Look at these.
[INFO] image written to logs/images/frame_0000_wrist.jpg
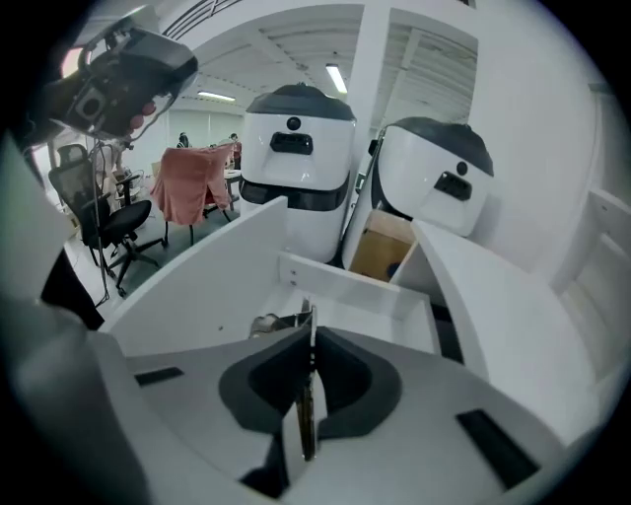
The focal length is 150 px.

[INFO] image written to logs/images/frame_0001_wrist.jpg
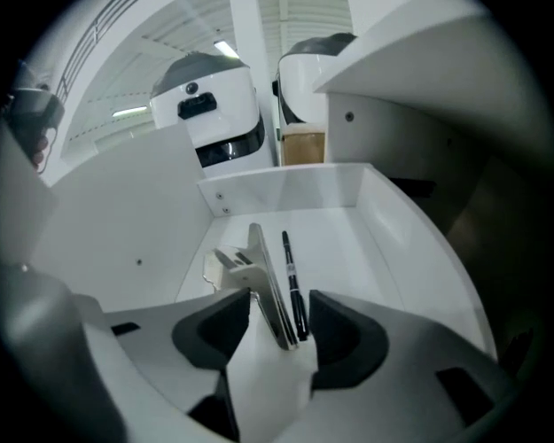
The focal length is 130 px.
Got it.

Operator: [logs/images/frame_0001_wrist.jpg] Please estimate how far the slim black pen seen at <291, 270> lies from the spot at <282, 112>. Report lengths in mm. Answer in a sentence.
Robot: Going straight from the slim black pen seen at <291, 270> to the spot at <282, 112> covers 736 mm.
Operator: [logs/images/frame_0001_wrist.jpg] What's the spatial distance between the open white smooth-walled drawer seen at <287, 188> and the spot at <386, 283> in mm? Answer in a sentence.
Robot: The distance of the open white smooth-walled drawer seen at <287, 188> from the spot at <386, 283> is about 197 mm.
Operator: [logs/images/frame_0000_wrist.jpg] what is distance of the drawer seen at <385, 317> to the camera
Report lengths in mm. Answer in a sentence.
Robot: The distance from the camera to the drawer seen at <385, 317> is 284 mm.
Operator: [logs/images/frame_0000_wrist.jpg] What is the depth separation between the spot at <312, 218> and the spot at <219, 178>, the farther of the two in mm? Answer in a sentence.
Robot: Depth-wise, the spot at <219, 178> exceeds the spot at <312, 218> by 381 mm.
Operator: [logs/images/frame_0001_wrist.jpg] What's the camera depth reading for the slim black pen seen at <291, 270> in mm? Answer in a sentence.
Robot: The slim black pen seen at <291, 270> appears at a camera distance of 160 mm.
